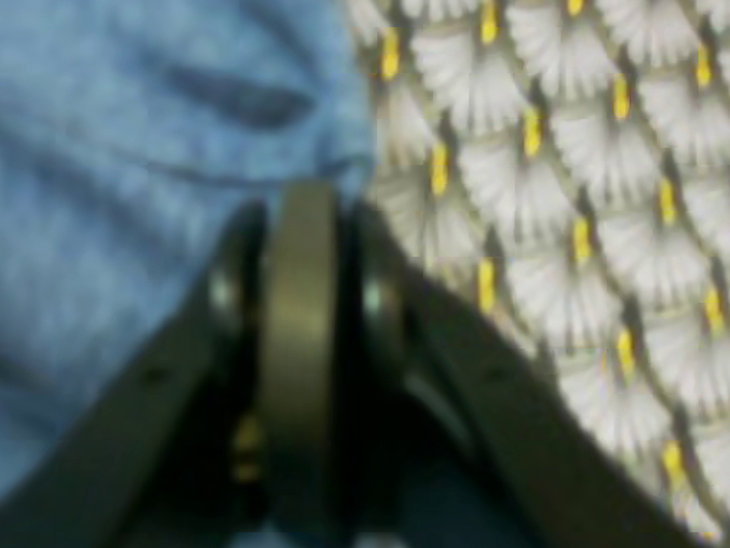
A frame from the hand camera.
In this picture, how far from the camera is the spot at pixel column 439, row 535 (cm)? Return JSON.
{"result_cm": 8.8}
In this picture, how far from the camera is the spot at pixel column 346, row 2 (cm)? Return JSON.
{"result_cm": 17.7}
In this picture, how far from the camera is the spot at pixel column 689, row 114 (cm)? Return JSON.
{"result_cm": 20.1}
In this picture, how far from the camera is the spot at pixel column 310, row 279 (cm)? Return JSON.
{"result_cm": 9.1}
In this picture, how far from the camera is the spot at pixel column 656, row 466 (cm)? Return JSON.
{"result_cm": 18.3}
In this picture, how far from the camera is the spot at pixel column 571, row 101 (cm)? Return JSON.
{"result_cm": 19.1}
